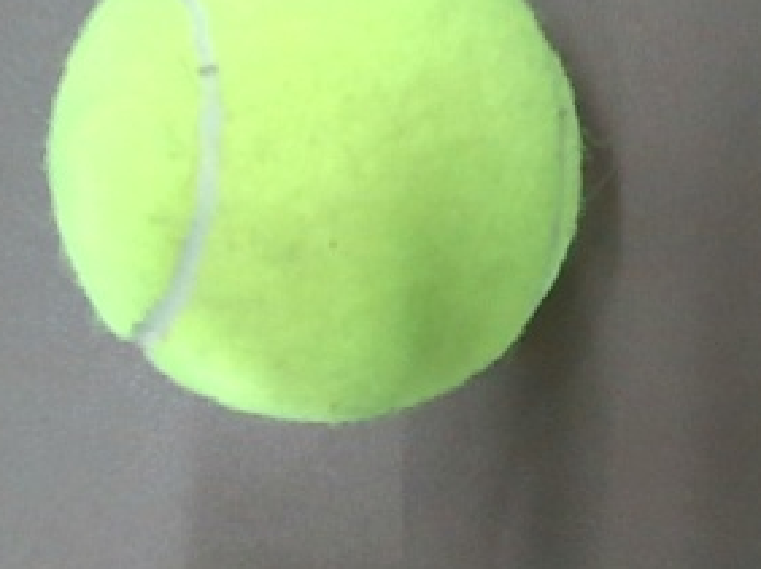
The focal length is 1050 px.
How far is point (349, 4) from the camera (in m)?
0.112
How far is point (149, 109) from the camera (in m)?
0.109
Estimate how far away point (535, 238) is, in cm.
12.5
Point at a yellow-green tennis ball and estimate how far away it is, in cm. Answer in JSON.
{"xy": [314, 141], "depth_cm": 10.8}
